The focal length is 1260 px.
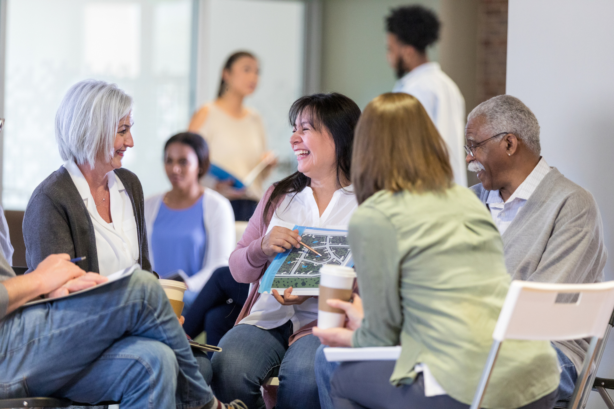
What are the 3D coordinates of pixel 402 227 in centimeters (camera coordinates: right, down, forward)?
(22, 5, 291)

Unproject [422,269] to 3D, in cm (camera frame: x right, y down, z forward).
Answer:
(27, 15, 290)

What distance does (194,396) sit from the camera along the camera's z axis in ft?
11.8

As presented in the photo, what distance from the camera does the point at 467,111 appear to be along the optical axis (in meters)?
11.6

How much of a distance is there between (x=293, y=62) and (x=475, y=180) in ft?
9.50

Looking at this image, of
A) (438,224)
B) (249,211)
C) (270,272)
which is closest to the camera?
(438,224)

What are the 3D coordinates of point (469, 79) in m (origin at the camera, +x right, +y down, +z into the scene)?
(1.51, -1.16, 11.71)

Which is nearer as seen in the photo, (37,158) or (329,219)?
(329,219)

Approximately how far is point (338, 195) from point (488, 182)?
56cm

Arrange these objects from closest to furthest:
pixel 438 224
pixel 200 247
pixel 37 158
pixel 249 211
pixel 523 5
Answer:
pixel 438 224
pixel 523 5
pixel 200 247
pixel 249 211
pixel 37 158

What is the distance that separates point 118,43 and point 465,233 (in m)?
10.1

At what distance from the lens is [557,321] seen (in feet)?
9.48

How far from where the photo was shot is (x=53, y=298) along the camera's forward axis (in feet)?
10.7

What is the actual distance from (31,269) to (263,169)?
6245 millimetres

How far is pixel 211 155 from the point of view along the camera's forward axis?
33.9 ft

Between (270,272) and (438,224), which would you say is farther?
(270,272)

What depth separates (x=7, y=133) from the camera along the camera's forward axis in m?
11.7

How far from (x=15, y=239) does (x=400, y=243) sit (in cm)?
255

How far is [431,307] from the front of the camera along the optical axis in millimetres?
2891

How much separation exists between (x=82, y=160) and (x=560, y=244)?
158 cm

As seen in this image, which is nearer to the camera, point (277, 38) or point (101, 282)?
point (101, 282)

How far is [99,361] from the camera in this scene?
341 cm

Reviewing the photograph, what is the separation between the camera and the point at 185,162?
751cm
